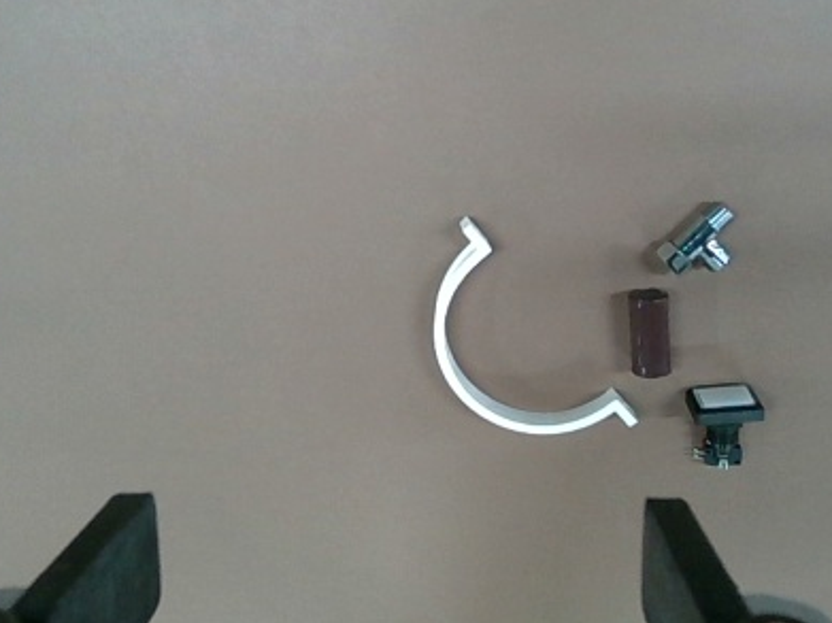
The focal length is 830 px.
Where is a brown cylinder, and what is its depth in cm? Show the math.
Position in the image: (650, 320)
Edge pixels: (648, 289), (651, 376)
Size in the image = √((651 − 648)² + (376 − 289)²) = 87 px
Real size ≈ 6.5 cm
Distance from the camera = focal length × real size ÷ size in the image = 830 × 6.5 ÷ 87 = 62.0 cm
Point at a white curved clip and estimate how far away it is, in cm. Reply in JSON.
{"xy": [541, 424], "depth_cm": 62.3}
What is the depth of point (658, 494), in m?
0.656
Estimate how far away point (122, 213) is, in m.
0.615
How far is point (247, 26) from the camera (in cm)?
58.4
